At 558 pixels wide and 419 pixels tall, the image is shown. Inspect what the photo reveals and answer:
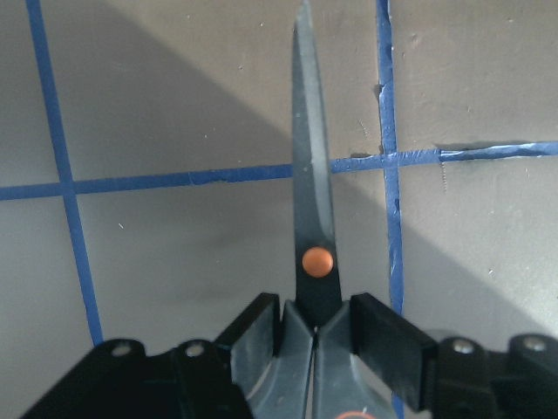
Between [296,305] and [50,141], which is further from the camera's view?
[50,141]

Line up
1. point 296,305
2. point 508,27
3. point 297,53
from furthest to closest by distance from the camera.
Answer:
point 508,27 → point 297,53 → point 296,305

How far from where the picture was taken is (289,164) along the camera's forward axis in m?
0.30

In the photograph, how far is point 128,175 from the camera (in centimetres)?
29.9

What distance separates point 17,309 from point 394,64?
341 mm

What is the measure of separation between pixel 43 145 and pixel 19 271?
0.333ft

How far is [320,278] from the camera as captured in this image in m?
0.15

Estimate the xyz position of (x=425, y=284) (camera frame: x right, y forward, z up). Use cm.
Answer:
(10.7, 31.3, -5.8)

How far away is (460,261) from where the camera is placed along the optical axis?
309 mm

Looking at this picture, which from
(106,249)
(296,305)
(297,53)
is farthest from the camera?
(106,249)

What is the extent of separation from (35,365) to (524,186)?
406 millimetres

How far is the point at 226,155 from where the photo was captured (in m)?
0.29

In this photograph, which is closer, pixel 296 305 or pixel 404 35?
pixel 296 305

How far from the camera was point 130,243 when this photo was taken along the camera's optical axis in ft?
1.01

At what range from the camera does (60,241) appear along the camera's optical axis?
31.0cm

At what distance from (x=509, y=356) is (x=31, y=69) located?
0.33m

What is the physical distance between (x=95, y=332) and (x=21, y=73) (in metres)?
0.20

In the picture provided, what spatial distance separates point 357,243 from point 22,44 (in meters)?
0.28

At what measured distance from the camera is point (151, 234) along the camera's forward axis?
30.8 centimetres

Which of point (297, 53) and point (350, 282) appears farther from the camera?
point (350, 282)

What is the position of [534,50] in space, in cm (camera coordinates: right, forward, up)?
(17.1, 27.9, 10.9)

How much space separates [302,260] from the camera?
0.494ft

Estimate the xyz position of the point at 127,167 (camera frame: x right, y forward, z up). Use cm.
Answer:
(-11.6, 29.8, 3.0)
